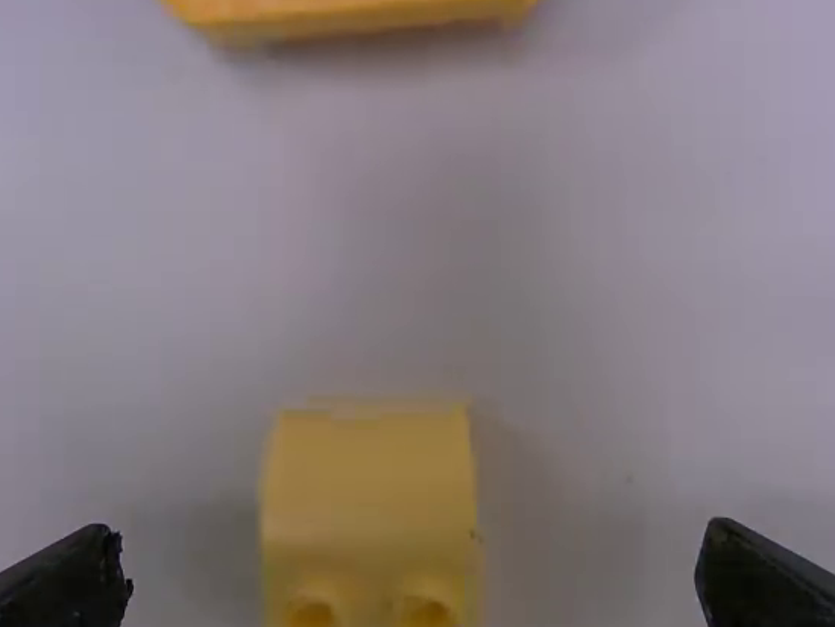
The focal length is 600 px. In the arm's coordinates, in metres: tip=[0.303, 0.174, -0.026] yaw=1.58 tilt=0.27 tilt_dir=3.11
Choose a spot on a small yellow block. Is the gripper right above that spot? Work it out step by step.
Small yellow block: at (371, 492)
Where the gripper would land: (410, 557)
Offset right in the picture ≈ -0.006 m
Offset up in the picture ≈ 0.016 m
Picture right, in the arm's axes = (cos(yaw), sin(yaw)) = (cos(1.58), sin(1.58)) = (-0.009, 1.000)
Picture up, in the arm's axes = (-sin(yaw), cos(yaw)) = (-1.000, -0.009)
Move = offset right · picture right + offset up · picture up = -0.006 · (-0.009, 1.000) + 0.016 · (-1.000, -0.009) = (-0.016, -0.006) m
New position = tip + move = (0.303, 0.174) + (-0.016, -0.006) = (0.287, 0.168) m
Distance to move = √((-0.016)² + (-0.006)²) = 0.017 m
Lined up (within 0.02 m)? 0.017 < 0.02, so yes
